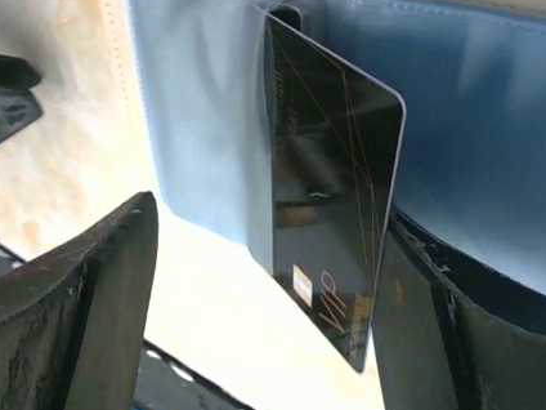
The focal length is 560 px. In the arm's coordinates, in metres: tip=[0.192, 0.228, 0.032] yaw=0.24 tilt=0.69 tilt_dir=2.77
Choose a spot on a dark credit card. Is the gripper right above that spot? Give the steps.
Dark credit card: at (339, 112)
Where the gripper would land: (266, 194)
Offset right in the image ≈ 0.023 m
Offset up in the image ≈ 0.035 m
Image right, in the arm's axes = (cos(yaw), sin(yaw)) = (cos(0.24), sin(0.24)) = (0.971, 0.238)
Image up, in the arm's axes = (-sin(yaw), cos(yaw)) = (-0.238, 0.971)
Move = offset right * image right + offset up * image up = 0.023 * (0.971, 0.238) + 0.035 * (-0.238, 0.971) = (0.014, 0.039) m
Goal = tip + move = (0.192, 0.228) + (0.014, 0.039) = (0.206, 0.267) m
Length of the move = sqrt(0.014^2 + 0.039^2) = 0.041 m
Lined up (within 0.02 m)? 0.041 >= 0.02, so no
